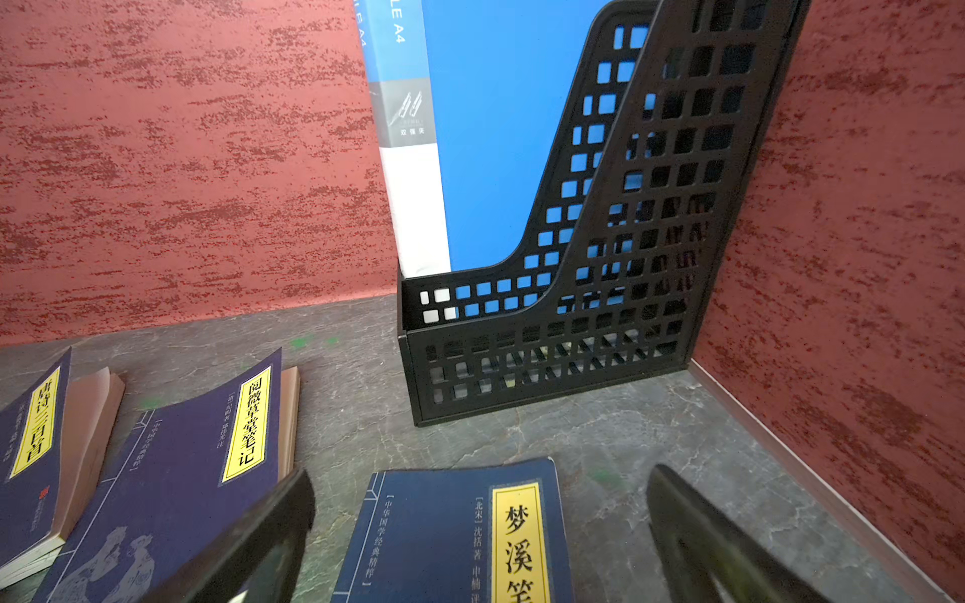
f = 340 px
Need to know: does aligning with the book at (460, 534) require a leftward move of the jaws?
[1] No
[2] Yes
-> 2
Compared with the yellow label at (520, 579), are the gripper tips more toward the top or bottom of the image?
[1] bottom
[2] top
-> 2
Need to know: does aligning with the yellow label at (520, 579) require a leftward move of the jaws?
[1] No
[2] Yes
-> 1
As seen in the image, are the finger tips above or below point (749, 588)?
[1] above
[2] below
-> 1
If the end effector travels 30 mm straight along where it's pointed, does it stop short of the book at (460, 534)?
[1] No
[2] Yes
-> 2
